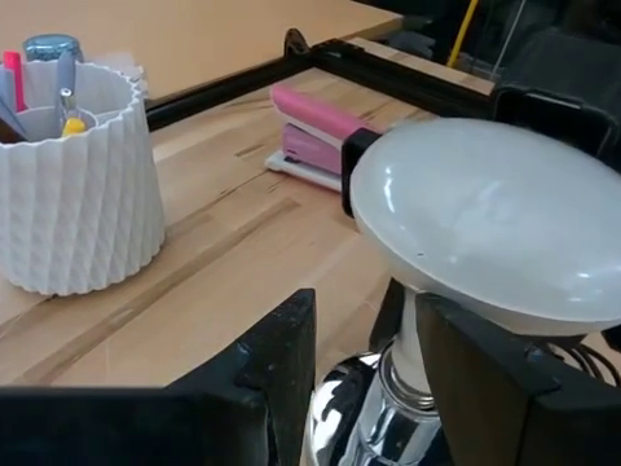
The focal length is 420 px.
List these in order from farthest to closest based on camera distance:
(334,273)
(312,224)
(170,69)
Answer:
(170,69), (312,224), (334,273)

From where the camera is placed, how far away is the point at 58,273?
0.266 meters

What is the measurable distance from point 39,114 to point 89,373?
168 millimetres

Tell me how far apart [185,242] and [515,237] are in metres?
0.273

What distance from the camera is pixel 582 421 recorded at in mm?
46

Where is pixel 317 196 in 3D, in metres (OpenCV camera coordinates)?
(0.007, -0.034, 0.392)

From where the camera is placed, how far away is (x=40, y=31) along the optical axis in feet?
2.112

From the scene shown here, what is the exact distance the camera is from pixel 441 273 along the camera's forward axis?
104 millimetres

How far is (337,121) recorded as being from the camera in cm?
35.9

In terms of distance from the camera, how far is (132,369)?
25.2 cm

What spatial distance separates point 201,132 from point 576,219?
1.351ft

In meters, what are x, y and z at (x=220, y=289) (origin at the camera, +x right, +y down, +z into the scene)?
(-0.065, 0.041, 0.303)

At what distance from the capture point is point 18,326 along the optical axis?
26.7 centimetres

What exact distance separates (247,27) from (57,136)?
54.5cm

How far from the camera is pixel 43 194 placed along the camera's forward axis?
8.98 inches

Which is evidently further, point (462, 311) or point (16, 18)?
point (16, 18)

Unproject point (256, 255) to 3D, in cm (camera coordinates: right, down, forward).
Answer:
(-4.2, 1.8, 33.0)

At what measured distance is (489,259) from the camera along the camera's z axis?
0.106 m

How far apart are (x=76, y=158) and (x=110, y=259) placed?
78 mm

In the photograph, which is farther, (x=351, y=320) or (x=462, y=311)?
(x=351, y=320)

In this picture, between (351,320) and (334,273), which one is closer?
(351,320)

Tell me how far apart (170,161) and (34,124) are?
0.149m

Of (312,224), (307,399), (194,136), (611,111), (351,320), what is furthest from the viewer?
(194,136)
